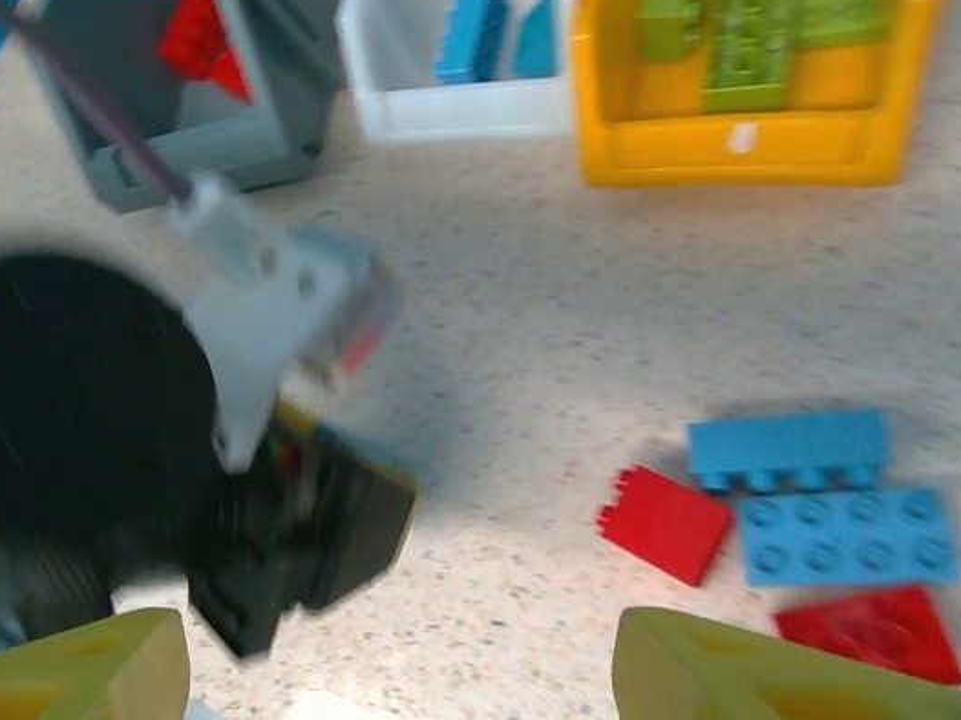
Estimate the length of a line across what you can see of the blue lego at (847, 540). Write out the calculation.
Real size: about 3.1 cm
Endpoints: (845, 491), (849, 583)
Size in pixels = sqrt((849 - 845)^2 + (583 - 491)^2) = 92 px
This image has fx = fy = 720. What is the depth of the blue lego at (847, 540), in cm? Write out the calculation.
Depth = focal length * real size / size in pixels = 720 * 3.1 / 92 = 24.3 cm
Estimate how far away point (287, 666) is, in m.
0.352
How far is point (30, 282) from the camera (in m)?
0.122
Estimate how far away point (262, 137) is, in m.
0.386
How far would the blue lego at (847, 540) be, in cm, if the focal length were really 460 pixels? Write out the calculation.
Depth = focal length * real size / size in pixels = 460 * 3.1 / 92 = 15.5 cm
